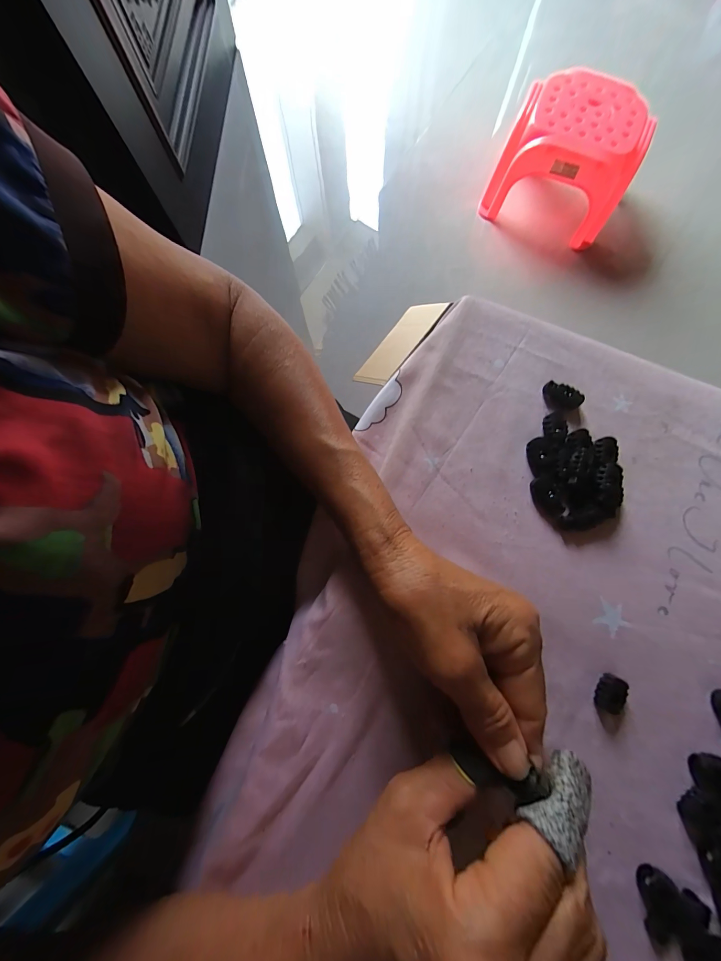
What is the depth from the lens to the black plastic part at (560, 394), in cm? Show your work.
Edges: (542, 389), (584, 401)
True size across the line of sight ≈ 3.3 cm
Size in the image = √((584 − 542)² + (401 − 389)²) = 44 px
Focal length ≈ 330 px
Distance from the camera = focal length × true size ÷ size in the image = 330 × 3.3 ÷ 44 = 24.8 cm
